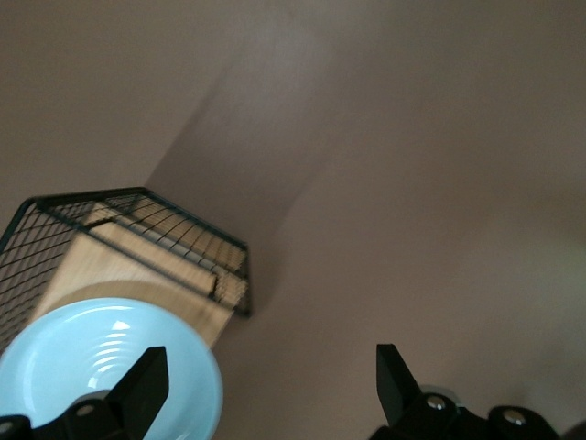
* **the pale blue plate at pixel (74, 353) approach depth from the fingertips:** 12.5 cm
* **left/right shift for the pale blue plate:** Left 17.3 cm
* **wrist-cam vertical offset from the gripper axis to the pale blue plate:** Down 6.5 cm
